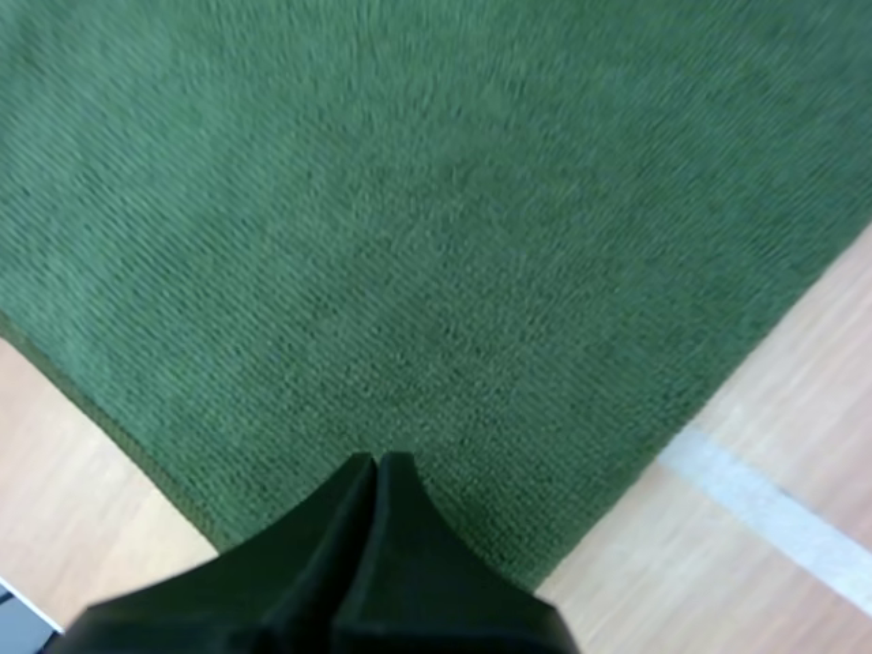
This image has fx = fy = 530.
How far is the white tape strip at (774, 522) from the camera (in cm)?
13.0
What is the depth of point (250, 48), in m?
0.131
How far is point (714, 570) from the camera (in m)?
0.126
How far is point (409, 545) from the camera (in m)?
0.073
